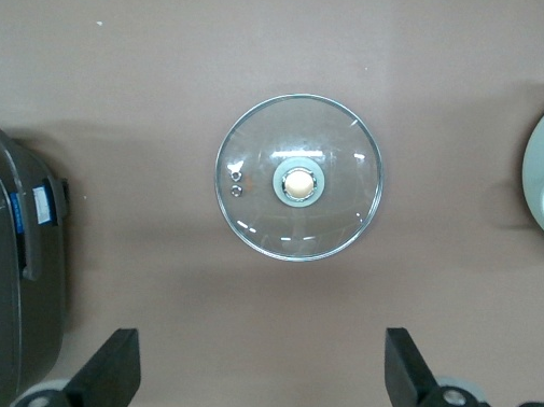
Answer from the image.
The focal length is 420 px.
For the next grasp on the lid, shift left or shift right?
right

Teleop check: in the wrist view, should I jog up or down to line up with the lid, and how far? In centimetres, please.
3.0 up

how far in front of the tool tip is the lid, along the approach
In centimetres, please. Number only.
38.6

